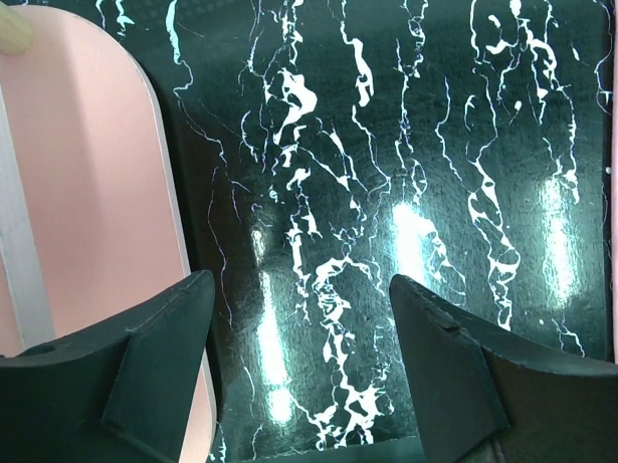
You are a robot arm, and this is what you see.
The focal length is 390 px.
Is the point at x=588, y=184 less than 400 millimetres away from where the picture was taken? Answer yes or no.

Yes.

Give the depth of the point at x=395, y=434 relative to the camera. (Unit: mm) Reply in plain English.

That's 323 millimetres.

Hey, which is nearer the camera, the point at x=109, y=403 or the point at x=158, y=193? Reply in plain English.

The point at x=109, y=403 is closer to the camera.

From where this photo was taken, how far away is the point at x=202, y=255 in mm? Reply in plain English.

It's about 315 millimetres away.

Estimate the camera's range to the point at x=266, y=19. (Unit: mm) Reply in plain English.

Somewhere near 305 millimetres.

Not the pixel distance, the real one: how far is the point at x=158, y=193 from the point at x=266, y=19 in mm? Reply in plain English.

roughly 159 millimetres

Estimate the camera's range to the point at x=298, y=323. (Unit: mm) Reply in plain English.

Somewhere near 318 millimetres.

